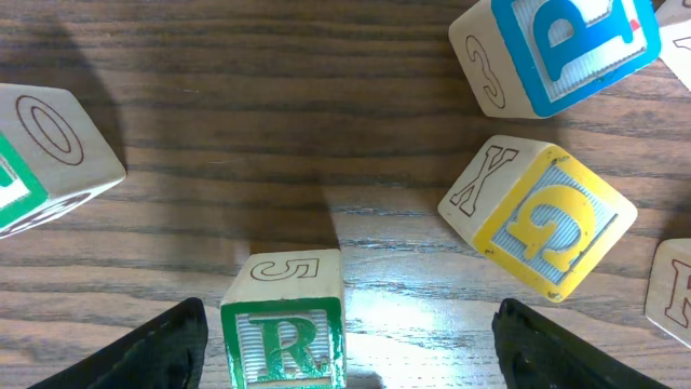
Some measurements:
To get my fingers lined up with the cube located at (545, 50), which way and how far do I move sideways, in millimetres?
43 mm to the right
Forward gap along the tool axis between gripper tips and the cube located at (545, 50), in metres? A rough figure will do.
About 0.01 m
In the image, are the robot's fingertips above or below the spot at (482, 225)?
Below
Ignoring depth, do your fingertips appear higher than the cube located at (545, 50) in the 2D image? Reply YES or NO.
NO
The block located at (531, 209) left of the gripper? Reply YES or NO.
NO
